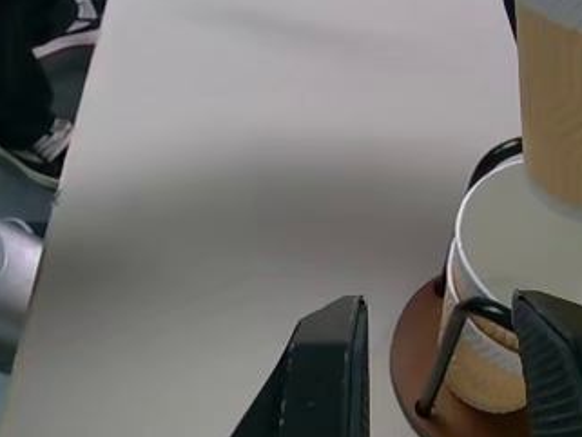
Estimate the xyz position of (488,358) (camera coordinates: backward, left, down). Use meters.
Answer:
(-0.263, -0.074, 0.053)

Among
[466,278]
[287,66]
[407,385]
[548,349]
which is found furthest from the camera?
[287,66]

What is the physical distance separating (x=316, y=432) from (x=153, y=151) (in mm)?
358

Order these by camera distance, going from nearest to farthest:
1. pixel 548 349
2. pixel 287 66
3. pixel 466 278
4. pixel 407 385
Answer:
pixel 548 349, pixel 466 278, pixel 407 385, pixel 287 66

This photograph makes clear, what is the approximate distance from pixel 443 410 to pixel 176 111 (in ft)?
0.76

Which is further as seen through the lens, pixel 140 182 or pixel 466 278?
pixel 140 182

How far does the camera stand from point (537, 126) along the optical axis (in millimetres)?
213

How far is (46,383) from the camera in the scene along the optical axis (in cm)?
33.9

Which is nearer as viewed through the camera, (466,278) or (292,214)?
(466,278)

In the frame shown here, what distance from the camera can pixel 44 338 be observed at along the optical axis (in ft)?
1.15

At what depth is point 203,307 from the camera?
36.0cm

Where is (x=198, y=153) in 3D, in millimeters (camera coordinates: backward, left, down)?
(-412, 51, -37)

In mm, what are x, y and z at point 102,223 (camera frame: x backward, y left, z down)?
(-388, 98, 3)

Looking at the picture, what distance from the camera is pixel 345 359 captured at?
77 mm

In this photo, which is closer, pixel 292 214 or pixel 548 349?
pixel 548 349

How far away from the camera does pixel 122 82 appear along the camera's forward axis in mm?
441

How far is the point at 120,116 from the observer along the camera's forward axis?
426mm

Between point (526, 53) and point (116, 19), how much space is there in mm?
338

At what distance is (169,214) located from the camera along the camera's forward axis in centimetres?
39.0

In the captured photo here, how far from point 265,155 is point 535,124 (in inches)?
8.52

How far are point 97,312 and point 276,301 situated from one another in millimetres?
87

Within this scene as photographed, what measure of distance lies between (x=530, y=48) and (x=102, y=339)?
0.803ft

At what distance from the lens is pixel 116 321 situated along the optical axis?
1.173 ft
